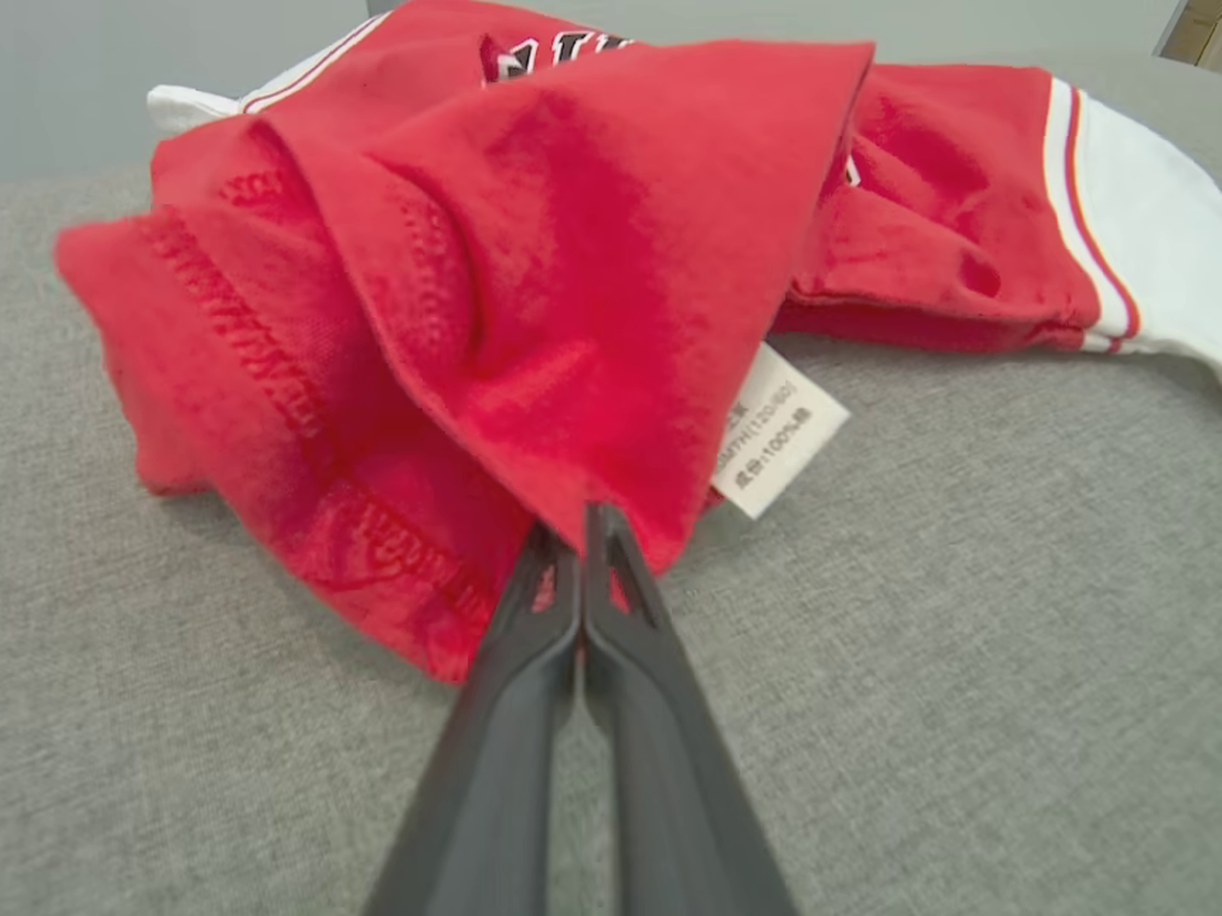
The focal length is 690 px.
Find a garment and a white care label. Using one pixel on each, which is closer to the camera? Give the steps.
Garment: at (448, 285), depth ~ 10.2 cm
White care label: at (788, 416), depth ~ 12.3 cm
Depths: 10.2 < 12.3
Closer to the camera: garment
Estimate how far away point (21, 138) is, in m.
0.479
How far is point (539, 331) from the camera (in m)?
0.113
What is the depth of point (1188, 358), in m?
0.189
